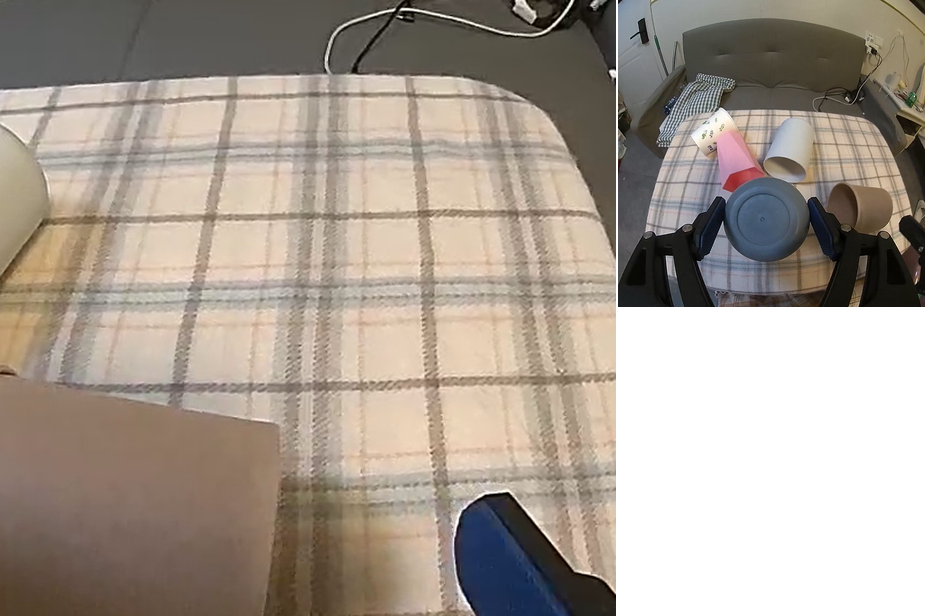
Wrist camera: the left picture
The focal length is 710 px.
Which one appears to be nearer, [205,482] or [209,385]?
[205,482]

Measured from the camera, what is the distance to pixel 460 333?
29.0cm

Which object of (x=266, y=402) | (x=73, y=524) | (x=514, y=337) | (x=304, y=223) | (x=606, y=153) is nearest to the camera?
(x=73, y=524)

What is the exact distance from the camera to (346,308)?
297 millimetres

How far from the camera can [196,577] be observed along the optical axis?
161 millimetres

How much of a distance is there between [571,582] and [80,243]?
27.4 centimetres

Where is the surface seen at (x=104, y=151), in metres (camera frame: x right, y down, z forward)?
(-0.104, -0.081, 0.352)

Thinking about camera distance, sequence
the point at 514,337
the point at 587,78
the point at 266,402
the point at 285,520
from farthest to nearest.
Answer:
the point at 587,78, the point at 514,337, the point at 266,402, the point at 285,520

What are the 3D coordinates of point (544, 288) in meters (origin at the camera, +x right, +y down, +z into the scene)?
(0.107, -0.008, 0.306)

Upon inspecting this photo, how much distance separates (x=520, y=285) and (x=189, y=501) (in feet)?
0.639

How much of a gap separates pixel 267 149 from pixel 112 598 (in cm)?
24.9

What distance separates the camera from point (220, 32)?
2.557ft

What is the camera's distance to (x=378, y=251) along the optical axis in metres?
0.316

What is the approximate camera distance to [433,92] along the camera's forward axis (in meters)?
0.389

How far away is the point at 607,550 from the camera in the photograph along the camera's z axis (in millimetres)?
233

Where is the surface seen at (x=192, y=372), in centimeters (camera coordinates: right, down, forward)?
(-4.5, 2.5, 27.4)

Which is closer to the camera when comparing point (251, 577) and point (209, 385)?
point (251, 577)

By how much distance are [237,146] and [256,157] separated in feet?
0.045

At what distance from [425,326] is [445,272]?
0.032 metres

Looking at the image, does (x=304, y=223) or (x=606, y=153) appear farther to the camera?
(x=606, y=153)

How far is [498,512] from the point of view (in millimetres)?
104

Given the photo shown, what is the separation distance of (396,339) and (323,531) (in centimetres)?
8.7

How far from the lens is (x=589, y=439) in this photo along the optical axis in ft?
0.858
